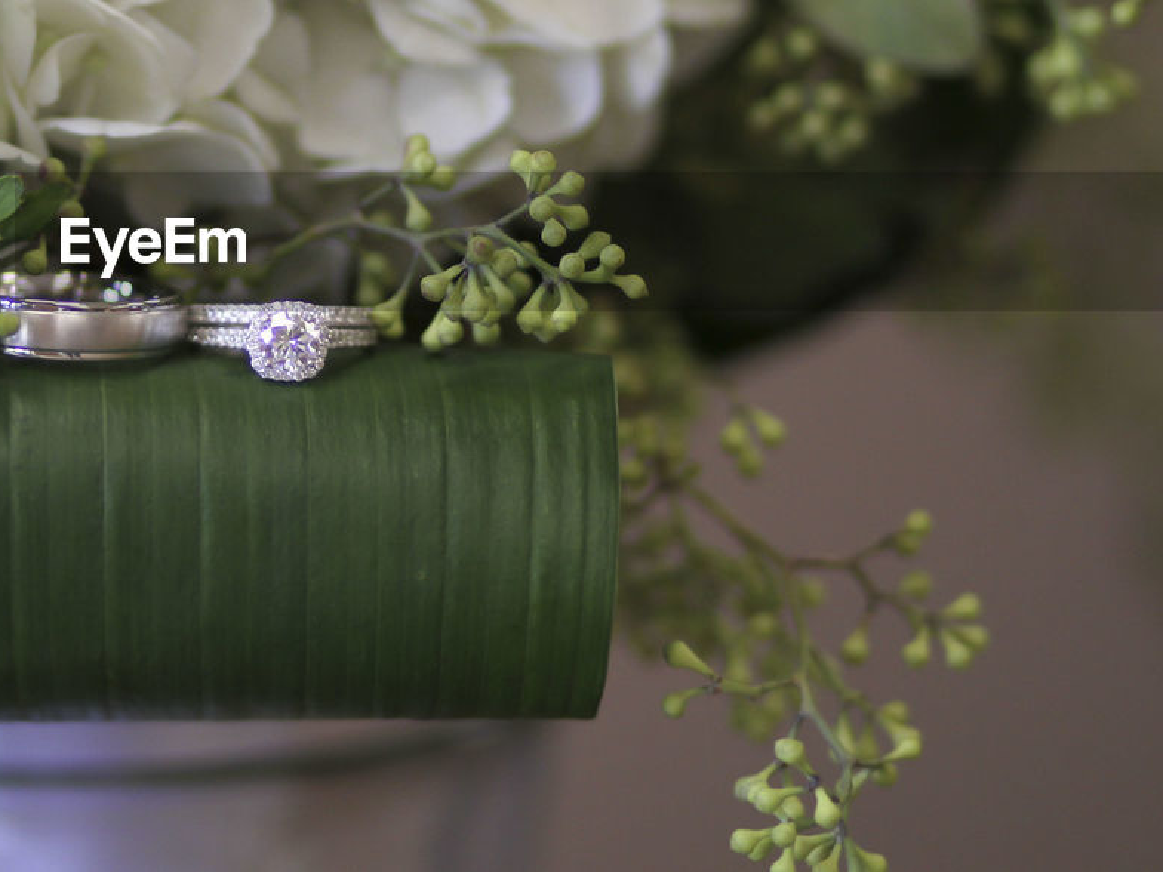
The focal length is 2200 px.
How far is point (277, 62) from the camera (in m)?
0.260
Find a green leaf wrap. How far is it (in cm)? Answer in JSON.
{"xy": [54, 547], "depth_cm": 21.9}
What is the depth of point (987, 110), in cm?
33.5
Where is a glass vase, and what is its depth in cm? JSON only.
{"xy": [142, 797], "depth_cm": 24.7}
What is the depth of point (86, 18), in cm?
23.7
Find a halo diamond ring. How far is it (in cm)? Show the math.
Location: (283, 333)
Endpoints: (188, 330), (378, 338)
Span in the image = sqrt((378 - 188)^2 + (338 - 330)^2) = 190 px
Real span: about 2.0 cm
Distance = focal length * real span / span in the image = 2200 * 2.0 / 190 = 23.2 cm
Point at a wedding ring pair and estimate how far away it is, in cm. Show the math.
Location: (171, 323)
Endpoints: (0, 307), (375, 342)
Span in the image = sqrt((375 - 0)^2 + (342 - 307)^2) = 377 px
Real span: about 3.9 cm
Distance = focal length * real span / span in the image = 2200 * 3.9 / 377 = 22.8 cm
